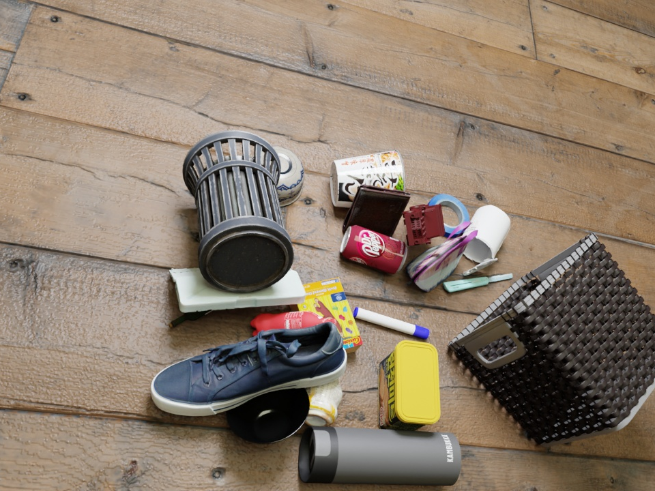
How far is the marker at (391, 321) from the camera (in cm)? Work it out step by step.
Edge pixels: (353, 311), (429, 335)
True size parallel to the image plane ≈ 14.3 cm
Size in the image = √((429 − 353)² + (335 − 311)²) = 80 px
Focal length ≈ 630 px
Depth = focal length × true size / size in the image = 630 × 14.3 / 80 = 112.6 cm
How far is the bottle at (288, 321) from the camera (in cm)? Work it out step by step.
Edge pixels: (252, 331), (335, 320)
True size parallel to the image plane ≈ 13.4 cm
Size in the image = √((335 − 252)² + (331 − 320)²) = 84 px
Depth = focal length × true size / size in the image = 630 × 13.4 / 84 = 100.5 cm
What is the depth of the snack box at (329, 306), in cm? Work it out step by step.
Edge pixels: (319, 281), (348, 352)
True size parallel to the image plane ≈ 13.2 cm
Size in the image = √((348 − 319)² + (352 − 281)²) = 77 px
Depth = focal length × true size / size in the image = 630 × 13.2 / 77 = 108.0 cm
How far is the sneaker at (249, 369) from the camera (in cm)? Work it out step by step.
Edge pixels: (151, 396), (342, 344)
True size parallel to the image plane ≈ 29.3 cm
Size in the image = √((342 − 151)² + (396 − 344)²) = 198 px
Depth = focal length × true size / size in the image = 630 × 29.3 / 198 = 93.2 cm
